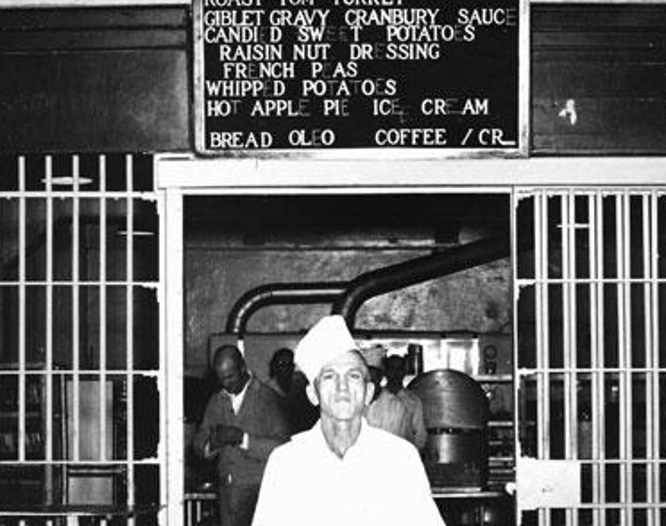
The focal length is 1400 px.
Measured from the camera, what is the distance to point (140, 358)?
34.6 ft

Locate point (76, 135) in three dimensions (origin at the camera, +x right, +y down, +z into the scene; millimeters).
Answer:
(-1005, -501, 5538)

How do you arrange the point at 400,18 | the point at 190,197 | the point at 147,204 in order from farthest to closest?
the point at 190,197 → the point at 147,204 → the point at 400,18

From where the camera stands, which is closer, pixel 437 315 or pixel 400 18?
pixel 400 18

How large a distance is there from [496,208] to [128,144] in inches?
209

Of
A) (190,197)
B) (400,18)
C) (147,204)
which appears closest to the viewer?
(400,18)

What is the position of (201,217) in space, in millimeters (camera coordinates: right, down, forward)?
(-1007, -349, 10785)

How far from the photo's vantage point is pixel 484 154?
536cm

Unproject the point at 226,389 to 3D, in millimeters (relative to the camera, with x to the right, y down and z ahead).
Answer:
(-584, 693, 7707)

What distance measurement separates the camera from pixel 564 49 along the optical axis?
543 centimetres

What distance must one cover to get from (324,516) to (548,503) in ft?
6.13

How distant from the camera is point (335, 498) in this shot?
3835 millimetres

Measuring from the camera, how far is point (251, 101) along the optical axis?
5.38 m

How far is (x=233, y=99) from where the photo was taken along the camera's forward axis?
212 inches

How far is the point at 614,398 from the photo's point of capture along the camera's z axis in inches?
387

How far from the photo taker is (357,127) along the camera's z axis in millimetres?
5365

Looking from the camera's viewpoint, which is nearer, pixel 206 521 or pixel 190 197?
pixel 206 521

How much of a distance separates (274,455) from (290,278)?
7580mm

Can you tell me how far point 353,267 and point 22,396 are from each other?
247 inches

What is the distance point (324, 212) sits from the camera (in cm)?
1072

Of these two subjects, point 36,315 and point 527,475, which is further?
point 36,315

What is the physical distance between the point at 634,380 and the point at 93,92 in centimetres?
529

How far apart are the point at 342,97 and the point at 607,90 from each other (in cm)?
104
